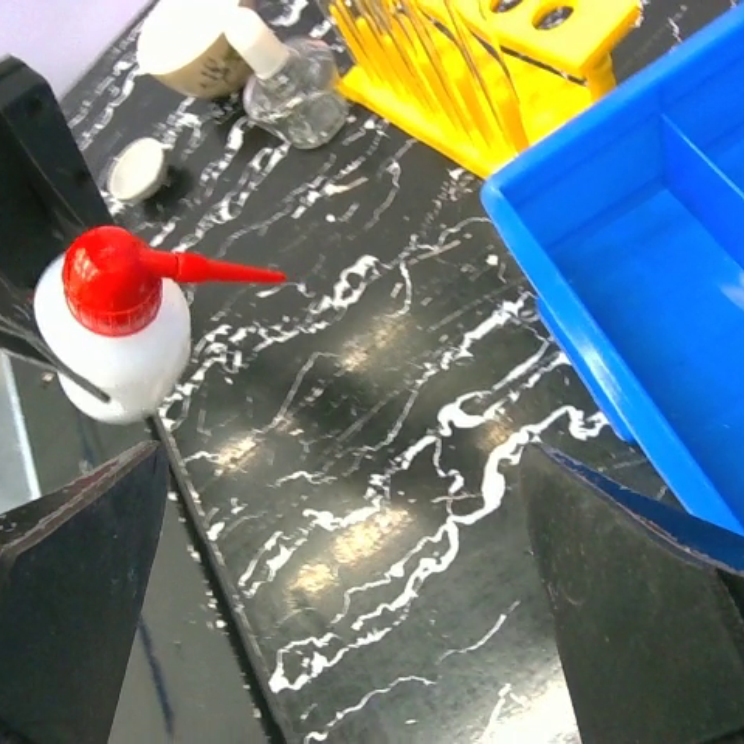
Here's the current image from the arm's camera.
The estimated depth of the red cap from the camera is 7.9 inches.
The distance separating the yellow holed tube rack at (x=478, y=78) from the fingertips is 10.1 inches.
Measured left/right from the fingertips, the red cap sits 3.0 inches left.
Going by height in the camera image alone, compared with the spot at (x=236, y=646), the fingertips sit higher.
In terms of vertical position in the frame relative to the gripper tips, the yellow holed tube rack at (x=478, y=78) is further up.
